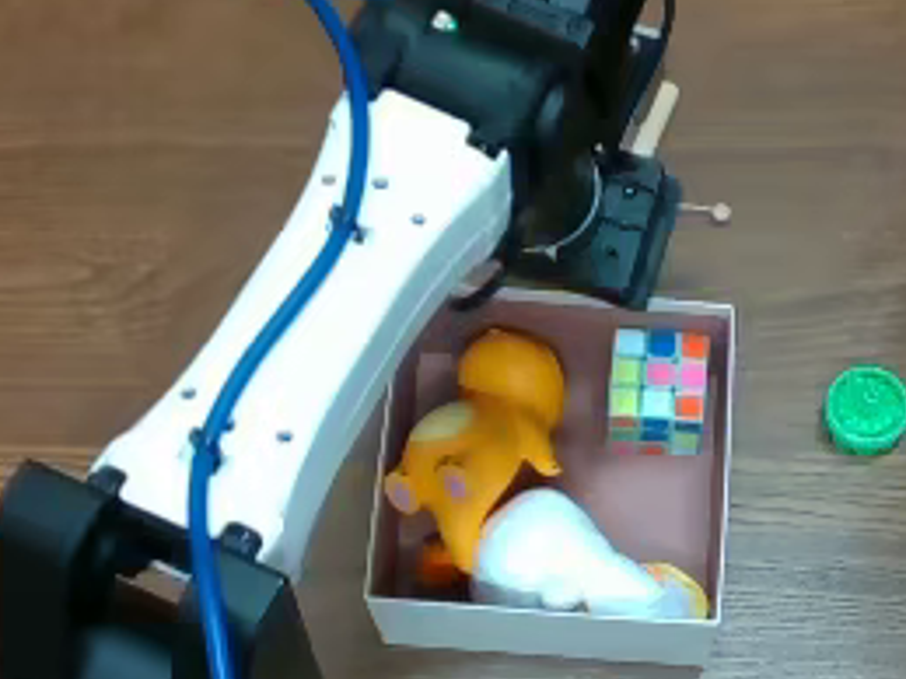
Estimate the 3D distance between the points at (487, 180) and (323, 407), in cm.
10.4
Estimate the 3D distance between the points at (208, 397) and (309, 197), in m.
0.082
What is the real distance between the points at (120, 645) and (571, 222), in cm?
29.1
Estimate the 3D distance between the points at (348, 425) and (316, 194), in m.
0.078
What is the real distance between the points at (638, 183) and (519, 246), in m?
0.065
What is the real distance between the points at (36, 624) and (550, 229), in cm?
30.1
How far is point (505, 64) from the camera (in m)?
0.563
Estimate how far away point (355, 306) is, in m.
0.522
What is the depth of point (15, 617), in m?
0.501
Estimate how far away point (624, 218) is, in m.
0.742
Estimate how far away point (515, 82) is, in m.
0.561
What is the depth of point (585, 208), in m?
0.715
